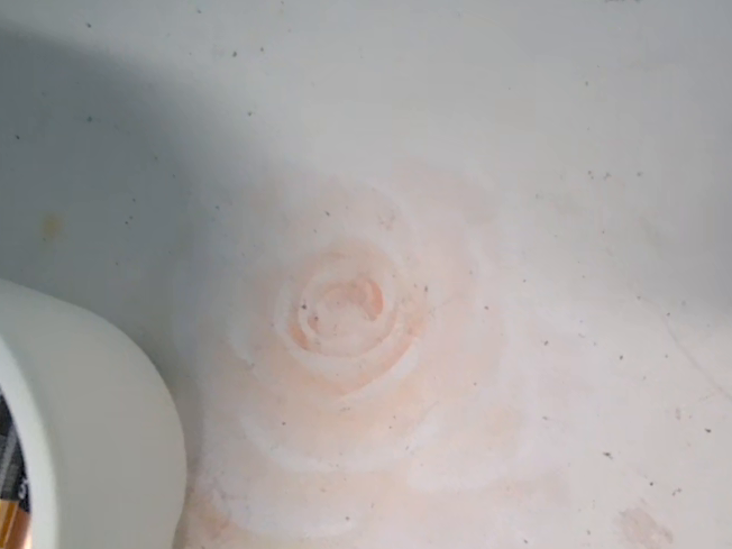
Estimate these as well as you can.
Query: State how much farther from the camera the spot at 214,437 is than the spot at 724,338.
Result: roughly 4.3 cm
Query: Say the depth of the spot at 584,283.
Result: roughly 18.6 cm
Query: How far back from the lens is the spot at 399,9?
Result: roughly 20.9 cm
